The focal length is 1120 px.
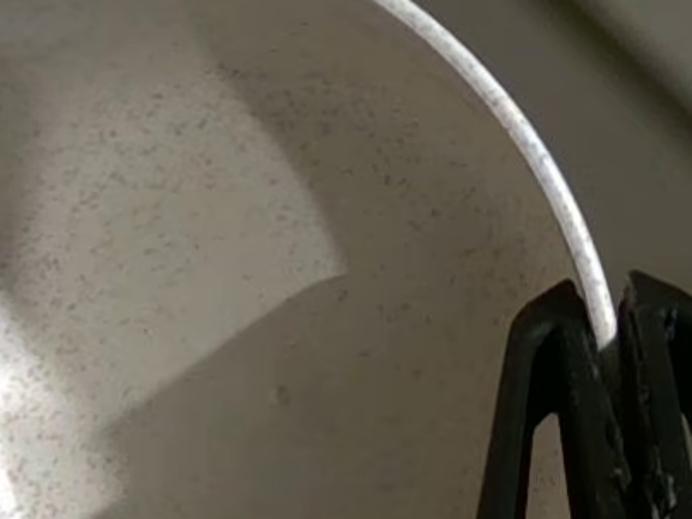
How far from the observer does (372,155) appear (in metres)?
0.17

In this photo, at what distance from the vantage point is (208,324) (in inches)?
7.43

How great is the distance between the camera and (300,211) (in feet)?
0.59

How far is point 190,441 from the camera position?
19.0cm

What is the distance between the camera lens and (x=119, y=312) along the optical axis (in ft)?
0.62

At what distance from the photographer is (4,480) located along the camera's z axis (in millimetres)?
189

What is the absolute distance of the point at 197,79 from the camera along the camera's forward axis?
0.17 m

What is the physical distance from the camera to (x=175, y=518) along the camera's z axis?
189 millimetres
